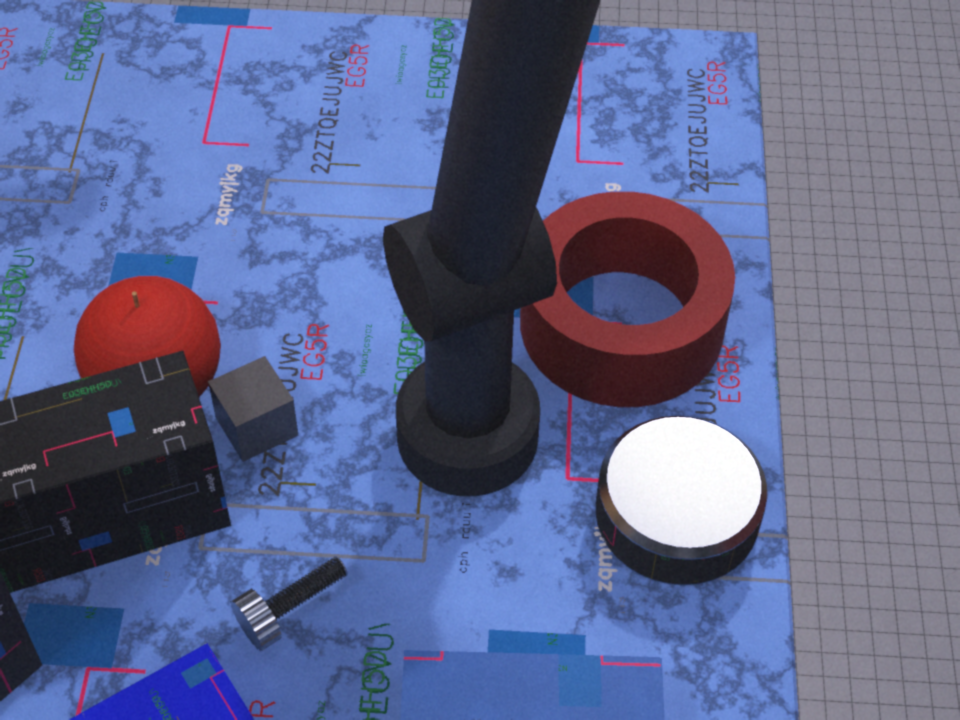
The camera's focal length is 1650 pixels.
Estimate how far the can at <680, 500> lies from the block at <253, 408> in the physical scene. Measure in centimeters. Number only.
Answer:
22.4
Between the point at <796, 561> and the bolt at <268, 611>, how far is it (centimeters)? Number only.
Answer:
92.3
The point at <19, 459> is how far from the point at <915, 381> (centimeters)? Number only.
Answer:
118.2
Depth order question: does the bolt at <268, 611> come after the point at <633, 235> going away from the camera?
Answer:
No.
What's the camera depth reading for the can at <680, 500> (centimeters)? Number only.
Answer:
82.0
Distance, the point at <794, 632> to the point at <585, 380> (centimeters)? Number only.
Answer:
76.5
